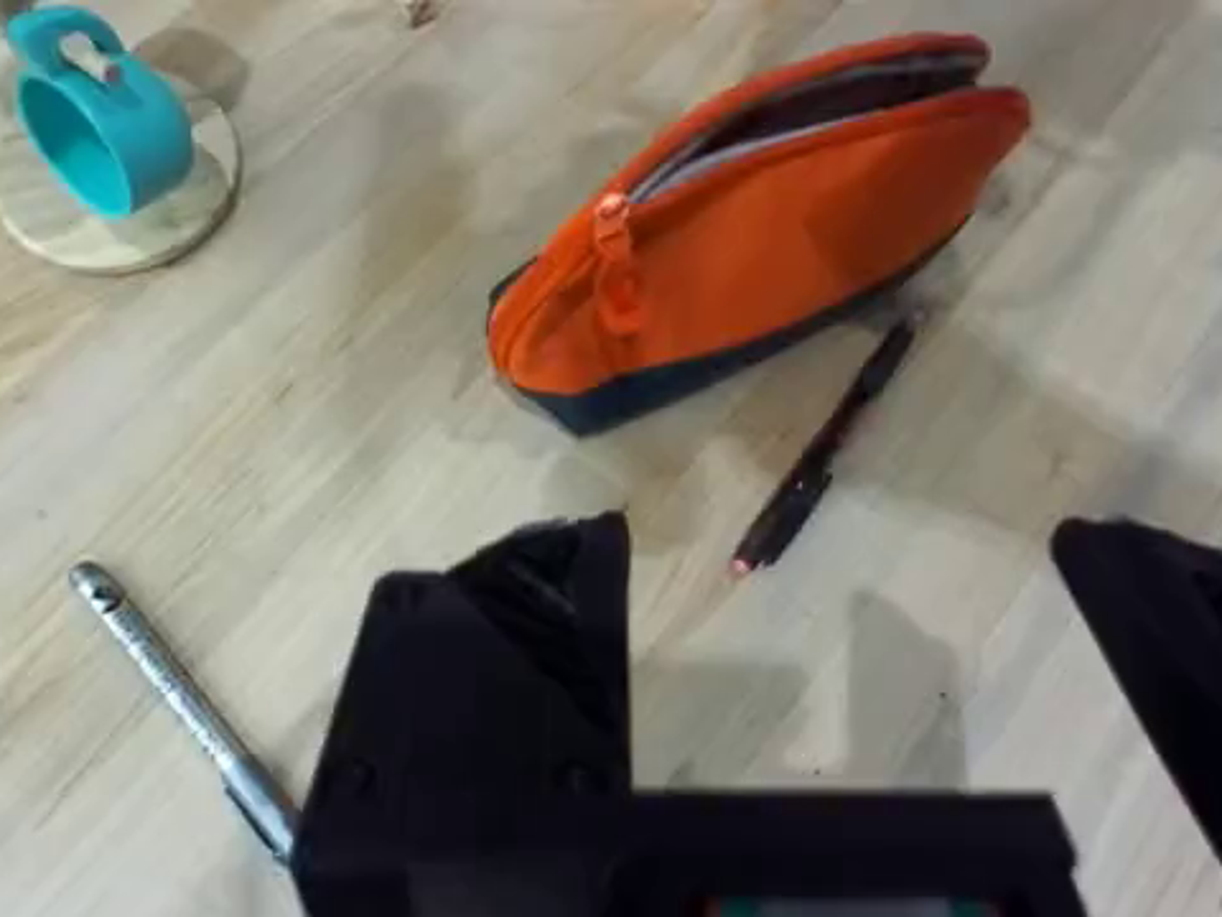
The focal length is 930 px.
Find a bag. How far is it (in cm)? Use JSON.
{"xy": [767, 217], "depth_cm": 33.0}
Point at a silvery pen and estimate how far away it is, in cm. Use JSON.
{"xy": [182, 701], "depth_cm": 33.7}
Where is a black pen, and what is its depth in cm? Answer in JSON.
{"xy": [826, 457], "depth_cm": 38.3}
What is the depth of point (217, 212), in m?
0.396
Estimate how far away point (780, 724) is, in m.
0.355
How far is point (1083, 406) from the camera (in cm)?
40.4
